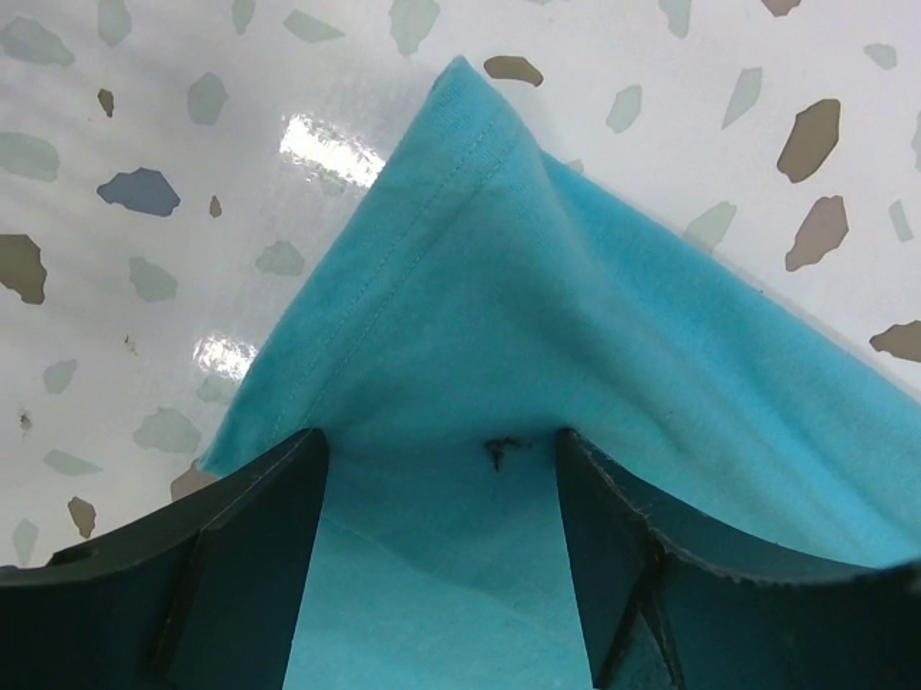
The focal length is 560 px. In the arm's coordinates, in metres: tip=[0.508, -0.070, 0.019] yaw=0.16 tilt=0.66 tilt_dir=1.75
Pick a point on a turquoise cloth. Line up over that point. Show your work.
Turquoise cloth: pixel (494, 301)
Going straight down, the gripper lands at: (439, 440)
Offset right in the picture ≈ 0.015 m
Offset up in the picture ≈ 0.037 m
Picture right, in the arm's axes = (cos(yaw), sin(yaw)) = (cos(0.16), sin(0.16)) = (0.987, 0.159)
Picture up, in the arm's axes = (-sin(yaw), cos(yaw)) = (-0.159, 0.987)
Move = offset right × picture right + offset up × picture up = 0.015 × (0.987, 0.159) + 0.037 × (-0.159, 0.987) = (0.009, 0.039) m
New position = tip + move = (0.508, -0.070) + (0.009, 0.039) = (0.517, -0.031) m
Length of the move = √(0.009² + 0.039²) = 0.040 m
Already lined up (within 0.02 m)? 0.040 ≥ 0.02, so no
